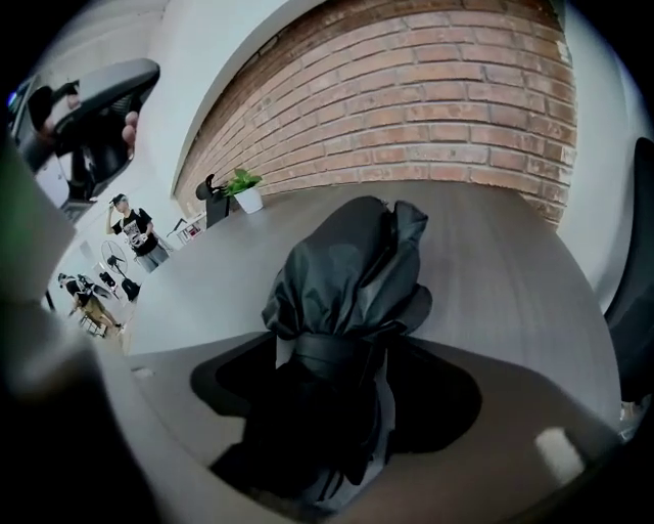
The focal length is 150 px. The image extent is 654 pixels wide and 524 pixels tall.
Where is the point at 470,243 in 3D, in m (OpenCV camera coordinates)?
(0.195, -0.021, 0.167)

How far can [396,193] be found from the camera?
358 millimetres

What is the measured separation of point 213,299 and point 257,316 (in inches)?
4.45

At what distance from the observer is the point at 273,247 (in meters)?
0.29

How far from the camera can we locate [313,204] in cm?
44.9

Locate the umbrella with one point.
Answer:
(353, 267)

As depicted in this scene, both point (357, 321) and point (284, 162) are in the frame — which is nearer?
point (357, 321)

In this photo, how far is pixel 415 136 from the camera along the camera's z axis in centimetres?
33.5

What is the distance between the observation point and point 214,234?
0.51 metres

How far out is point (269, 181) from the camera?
0.76 m

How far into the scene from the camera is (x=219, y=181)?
105.5 cm

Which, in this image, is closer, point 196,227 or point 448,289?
point 448,289

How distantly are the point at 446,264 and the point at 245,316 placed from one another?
0.25 metres

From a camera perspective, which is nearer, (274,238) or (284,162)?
(274,238)

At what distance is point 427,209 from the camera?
0.863 feet

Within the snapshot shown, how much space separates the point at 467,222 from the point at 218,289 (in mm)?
439

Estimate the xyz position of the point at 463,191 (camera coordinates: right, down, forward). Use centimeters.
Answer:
(33.5, -16.6, 29.2)
